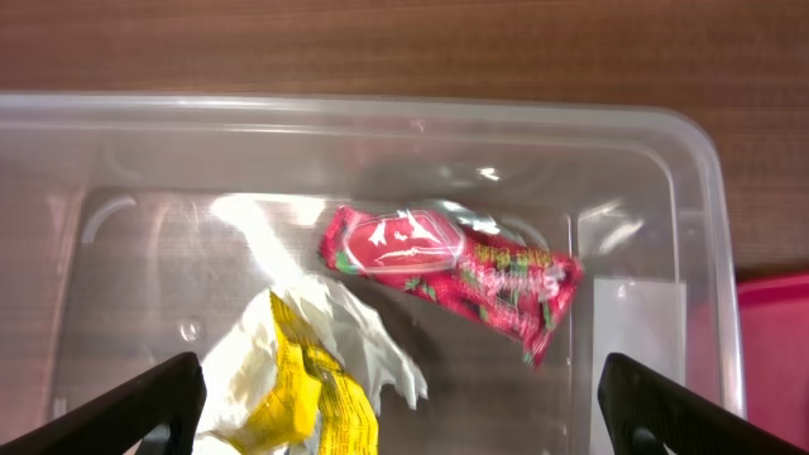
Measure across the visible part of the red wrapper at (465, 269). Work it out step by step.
Physical size: about 12.2 cm
Opposite edges: (338, 208), (562, 316)
Size in the image = sqrt((562 - 338)^2 + (316 - 208)^2) = 249 px
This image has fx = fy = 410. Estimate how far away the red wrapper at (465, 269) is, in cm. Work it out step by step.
Depth = focal length * physical size / size in the image = 410 * 12.2 / 249 = 20.1 cm
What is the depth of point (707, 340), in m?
0.118
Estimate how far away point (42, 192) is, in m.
0.252
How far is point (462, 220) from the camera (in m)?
0.218
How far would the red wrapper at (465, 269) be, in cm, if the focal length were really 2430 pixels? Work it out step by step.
Depth = focal length * physical size / size in the image = 2430 * 12.2 / 249 = 119.1 cm
